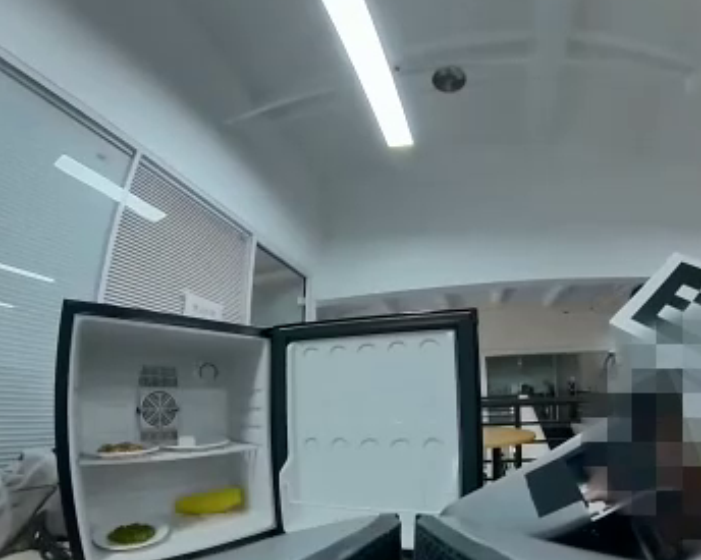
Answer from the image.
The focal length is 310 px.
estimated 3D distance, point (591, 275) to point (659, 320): 3.07 meters
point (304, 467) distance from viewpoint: 0.53 meters
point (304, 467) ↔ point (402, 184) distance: 3.32 meters
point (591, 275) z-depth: 2.35 meters
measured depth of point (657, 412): 0.07 meters
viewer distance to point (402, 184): 3.45 meters
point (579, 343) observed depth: 3.13 meters
